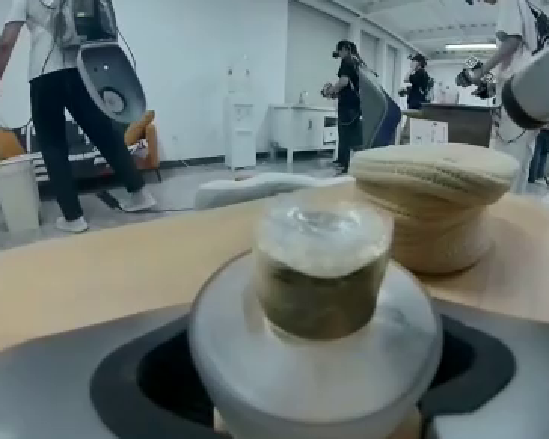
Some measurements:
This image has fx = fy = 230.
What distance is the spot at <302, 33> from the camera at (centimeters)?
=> 296 cm
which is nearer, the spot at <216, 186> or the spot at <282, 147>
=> the spot at <216, 186>
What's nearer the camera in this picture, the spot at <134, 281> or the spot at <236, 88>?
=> the spot at <134, 281>
